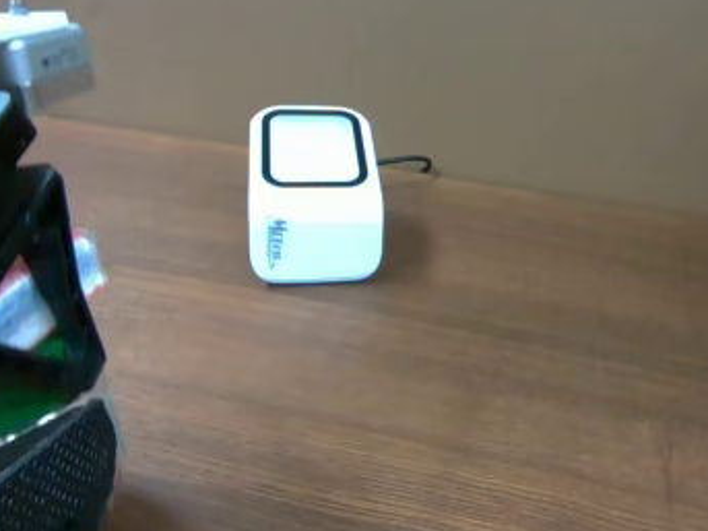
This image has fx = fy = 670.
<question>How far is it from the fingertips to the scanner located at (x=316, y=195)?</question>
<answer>Approximately 36.3 centimeters.</answer>
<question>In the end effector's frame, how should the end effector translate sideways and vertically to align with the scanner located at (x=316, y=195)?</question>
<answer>8.3 centimeters left, then 11.5 centimeters down.</answer>
